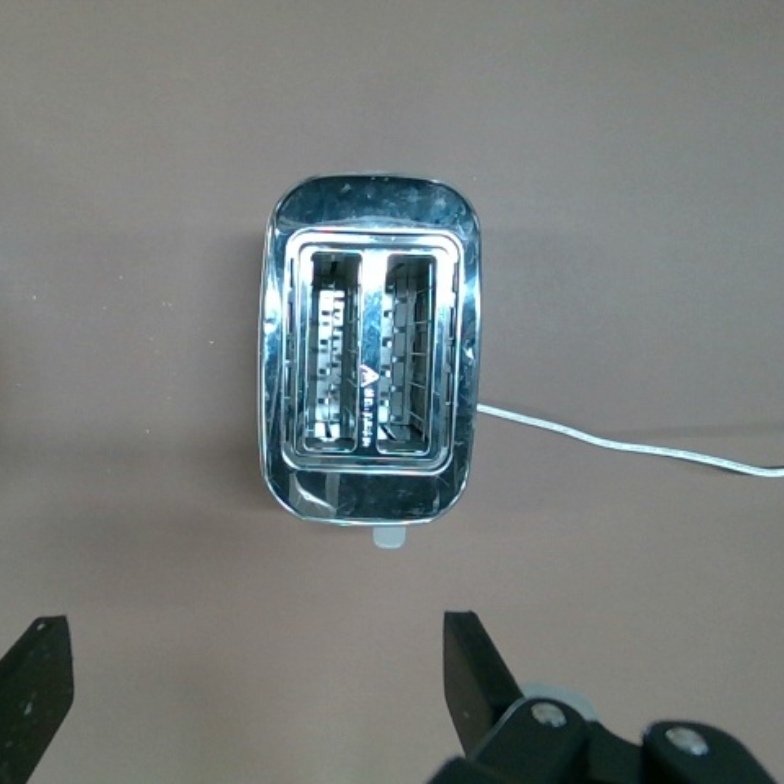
How far sideways must you move the gripper to be aligned with the toaster? A rough figure will do.

right by 6 cm

Does the TCP fall short of the toaster after 40 cm along its heading? Write 1 for yes and 0 for no.

0

up or down, tool frame, gripper line to the toaster, how far
A rough figure will do.

up by 6 cm

